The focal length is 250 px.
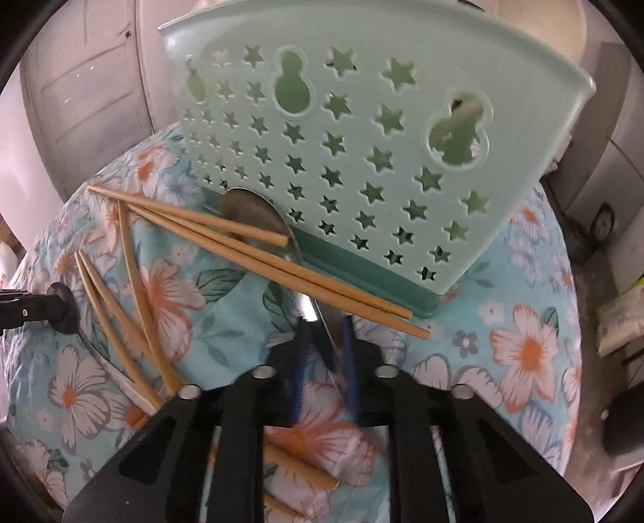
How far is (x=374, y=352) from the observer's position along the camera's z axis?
86 mm

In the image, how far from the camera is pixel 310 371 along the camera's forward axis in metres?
0.092

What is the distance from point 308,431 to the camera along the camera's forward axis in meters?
0.078

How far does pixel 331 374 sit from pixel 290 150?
91 mm

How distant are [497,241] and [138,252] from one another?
0.219 meters

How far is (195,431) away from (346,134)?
104mm

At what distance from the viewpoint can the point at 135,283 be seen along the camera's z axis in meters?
0.096

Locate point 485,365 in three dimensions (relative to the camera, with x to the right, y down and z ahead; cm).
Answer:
(7.4, 4.8, 9.3)

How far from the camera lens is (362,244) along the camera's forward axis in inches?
4.45

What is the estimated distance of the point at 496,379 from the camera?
0.289ft

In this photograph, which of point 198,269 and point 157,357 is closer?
point 157,357

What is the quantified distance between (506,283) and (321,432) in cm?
12.7

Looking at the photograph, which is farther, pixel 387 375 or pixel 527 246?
pixel 527 246

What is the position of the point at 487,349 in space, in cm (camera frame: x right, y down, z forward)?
(7.8, 4.1, 9.8)

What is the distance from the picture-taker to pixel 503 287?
0.117 metres

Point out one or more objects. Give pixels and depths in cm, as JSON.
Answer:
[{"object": "big spoon", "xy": [257, 217], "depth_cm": 11.8}, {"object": "mint caddy", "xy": [362, 153], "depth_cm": 7.8}]

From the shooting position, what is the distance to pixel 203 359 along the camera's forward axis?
8.8 centimetres

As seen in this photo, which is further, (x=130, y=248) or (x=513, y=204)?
(x=130, y=248)
